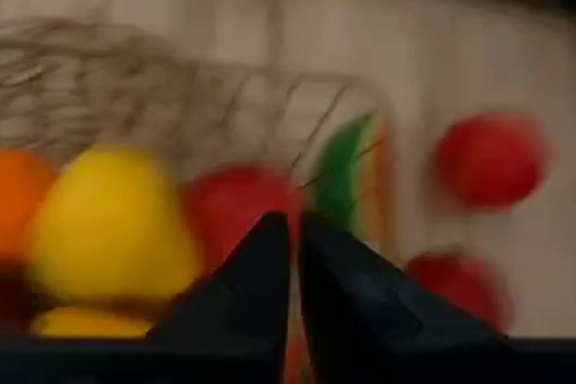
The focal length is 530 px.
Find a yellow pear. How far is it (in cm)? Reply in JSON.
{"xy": [114, 250], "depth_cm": 24.5}
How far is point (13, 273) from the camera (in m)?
0.29
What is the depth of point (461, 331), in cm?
6.0
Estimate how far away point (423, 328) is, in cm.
6.1
